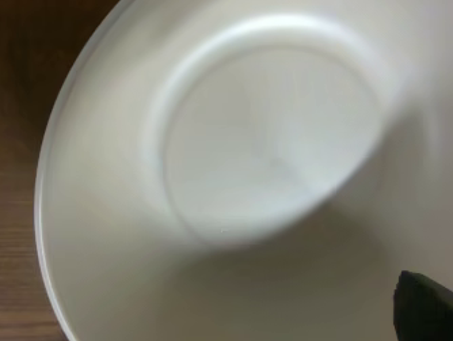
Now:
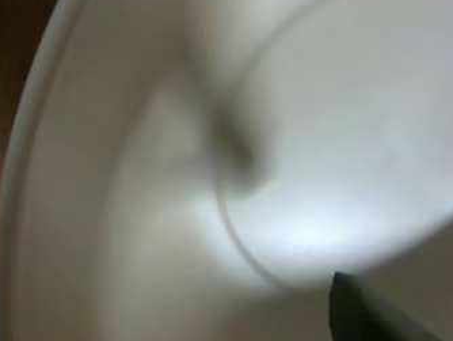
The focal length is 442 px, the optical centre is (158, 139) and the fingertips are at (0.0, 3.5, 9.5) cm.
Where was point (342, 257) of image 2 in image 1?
[250, 227]
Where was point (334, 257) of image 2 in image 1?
[243, 227]
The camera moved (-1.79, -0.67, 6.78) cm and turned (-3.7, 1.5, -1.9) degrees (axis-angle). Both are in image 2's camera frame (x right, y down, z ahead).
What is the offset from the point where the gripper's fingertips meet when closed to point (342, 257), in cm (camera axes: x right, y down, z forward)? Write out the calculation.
Same point in image 1: (250, 227)
Lens distortion: small
With the camera's turn undone = (250, 227) rotated by (3.7, -1.5, 1.9) degrees = (235, 200)
Shift in x = 235 - 342 = -107 px
Pixels from centre = 235 - 158 = 77 px
Depth = (focal length * move right - pixels from centre * move ahead) / shift = (442 * (-1.79) - 77 * 6.78) / (-107) = (-791.18 - 522.06) / (-107) = -1313.24 / (-107) = 12.3 cm
Right of the camera = (x - centre x) * depth / focal length = (342 - 158) * 12.3 / 442 = 5.1 cm
Down from the camera = (y - centre y) * depth / focal length = (257 - 139) * 12.3 / 442 = 3.3 cm
From the fingertips = (right, down, depth) - fingertips = (5.1, 3.3, 12.3) - (0.0, 3.5, 9.5) = (5.1, -0.2, 2.8) cm
Between the fingers? no
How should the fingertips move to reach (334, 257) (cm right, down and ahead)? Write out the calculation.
Same point in image 1: (243, 227)
Lens distortion: small
With the camera's turn undone = (243, 227) rotated by (3.7, -1.5, 1.9) degrees = (228, 200)
Shift in x = 228 - 334 = -106 px
Pixels from centre = 228 - 158 = 70 px
Depth = (focal length * move right - pixels from centre * move ahead) / shift = (442 * (-1.79) - 70 * 6.78) / (-106) = (-791.18 - 474.6) / (-106) = -1265.78 / (-106) = 11.9 cm
Right of the camera = (x - centre x) * depth / focal length = (334 - 158) * 11.9 / 442 = 4.7 cm
Down from the camera = (y - centre y) * depth / focal length = (257 - 139) * 11.9 / 442 = 3.2 cm
From the fingertips = (right, down, depth) - fingertips = (4.7, 3.2, 11.9) - (0.0, 3.5, 9.5) = (4.7, -0.3, 2.4) cm
Between the fingers? no
